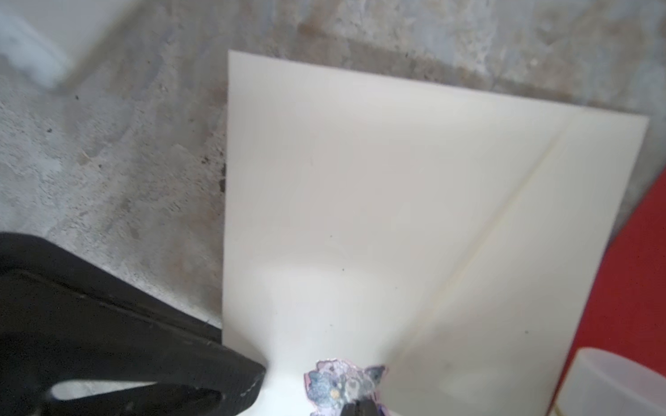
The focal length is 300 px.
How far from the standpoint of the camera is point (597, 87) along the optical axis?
77 millimetres

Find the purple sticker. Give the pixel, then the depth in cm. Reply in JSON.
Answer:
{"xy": [337, 386], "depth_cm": 10.4}

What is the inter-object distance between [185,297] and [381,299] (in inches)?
3.70

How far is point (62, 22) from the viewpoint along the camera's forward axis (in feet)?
0.529

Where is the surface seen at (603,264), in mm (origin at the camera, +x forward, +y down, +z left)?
(74, 14, -72)

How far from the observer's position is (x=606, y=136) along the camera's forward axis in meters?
0.075

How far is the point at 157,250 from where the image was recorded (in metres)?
0.145

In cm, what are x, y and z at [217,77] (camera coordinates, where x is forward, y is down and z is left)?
(12.7, -4.6, 4.4)

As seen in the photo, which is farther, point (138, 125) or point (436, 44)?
point (138, 125)

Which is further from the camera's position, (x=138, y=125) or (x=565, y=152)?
(x=138, y=125)

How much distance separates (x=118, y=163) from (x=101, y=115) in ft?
0.074

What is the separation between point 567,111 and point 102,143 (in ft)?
0.614

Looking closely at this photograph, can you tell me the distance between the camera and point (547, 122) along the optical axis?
7.9 centimetres

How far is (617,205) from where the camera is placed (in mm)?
74

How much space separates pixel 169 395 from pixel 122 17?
14.6cm

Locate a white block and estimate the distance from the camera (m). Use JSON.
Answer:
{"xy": [54, 19], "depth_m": 0.163}

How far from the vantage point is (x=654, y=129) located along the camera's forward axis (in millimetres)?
72

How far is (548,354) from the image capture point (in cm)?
7.8

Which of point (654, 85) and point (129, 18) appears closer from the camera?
point (654, 85)
